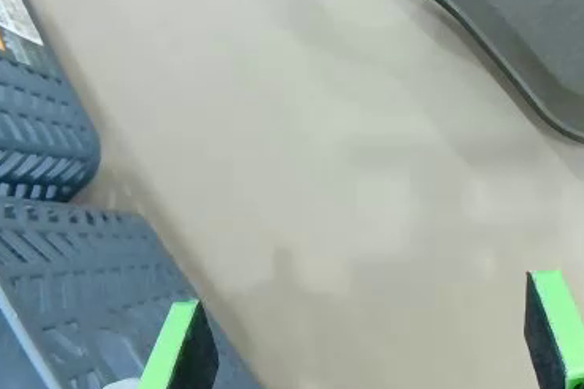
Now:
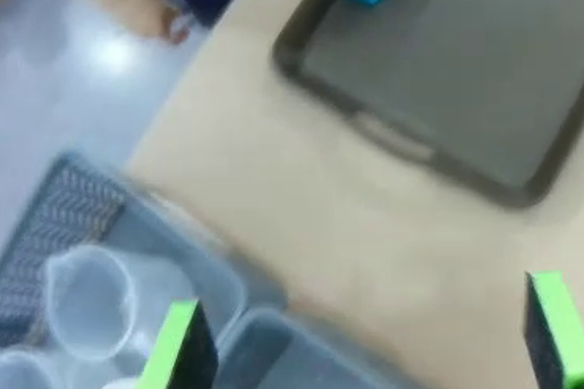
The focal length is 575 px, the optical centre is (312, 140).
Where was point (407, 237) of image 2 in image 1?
[341, 115]
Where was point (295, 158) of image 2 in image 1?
out of view
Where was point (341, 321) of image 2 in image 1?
[174, 225]
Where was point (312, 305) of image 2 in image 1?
[138, 179]
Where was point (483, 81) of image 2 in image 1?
out of view
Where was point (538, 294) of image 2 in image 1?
on the gripper
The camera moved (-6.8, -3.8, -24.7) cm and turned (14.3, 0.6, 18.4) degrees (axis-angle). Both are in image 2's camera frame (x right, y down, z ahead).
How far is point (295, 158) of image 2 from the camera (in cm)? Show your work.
In image 1: out of view, so can't triangulate
Depth ≈ 54.2 cm
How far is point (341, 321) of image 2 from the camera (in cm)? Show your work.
In image 1: (174, 225)
Lens distortion: too large to triangulate
Depth ≈ 49.2 cm
